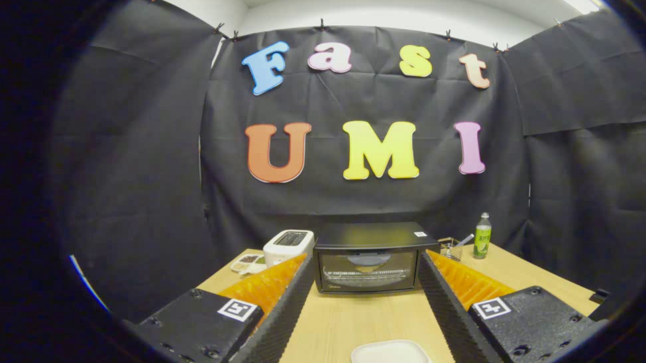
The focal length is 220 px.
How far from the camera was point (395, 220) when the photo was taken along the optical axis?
35.44 inches

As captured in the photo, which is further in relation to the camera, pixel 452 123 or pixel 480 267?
pixel 452 123

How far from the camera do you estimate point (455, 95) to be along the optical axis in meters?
0.895

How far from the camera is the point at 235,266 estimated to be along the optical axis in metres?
0.685

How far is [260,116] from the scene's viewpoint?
0.998 m

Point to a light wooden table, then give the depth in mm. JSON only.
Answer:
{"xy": [348, 334], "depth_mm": 351}

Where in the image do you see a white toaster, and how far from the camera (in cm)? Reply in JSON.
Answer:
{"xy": [288, 246], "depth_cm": 58.7}

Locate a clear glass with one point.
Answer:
[452, 250]

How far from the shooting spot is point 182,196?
847mm

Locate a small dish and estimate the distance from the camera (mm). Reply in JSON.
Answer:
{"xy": [247, 261], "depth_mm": 739}

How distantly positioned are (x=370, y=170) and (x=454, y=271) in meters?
0.858

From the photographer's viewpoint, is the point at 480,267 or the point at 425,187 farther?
the point at 425,187

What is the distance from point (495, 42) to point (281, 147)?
167.9cm

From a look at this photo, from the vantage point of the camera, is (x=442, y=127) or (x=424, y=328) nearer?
(x=424, y=328)

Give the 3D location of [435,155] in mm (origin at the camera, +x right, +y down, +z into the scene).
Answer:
(521, -142, 908)

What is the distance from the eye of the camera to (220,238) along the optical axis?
0.996 metres

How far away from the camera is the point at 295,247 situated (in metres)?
0.574

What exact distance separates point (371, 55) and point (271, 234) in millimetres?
1138

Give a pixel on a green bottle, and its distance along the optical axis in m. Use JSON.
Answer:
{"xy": [482, 236], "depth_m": 0.596}

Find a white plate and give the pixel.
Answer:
[392, 360]

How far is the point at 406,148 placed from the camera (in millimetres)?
931

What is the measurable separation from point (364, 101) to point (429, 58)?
1.698 feet

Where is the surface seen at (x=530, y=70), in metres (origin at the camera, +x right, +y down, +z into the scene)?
(1.175, -0.782, 0.652)
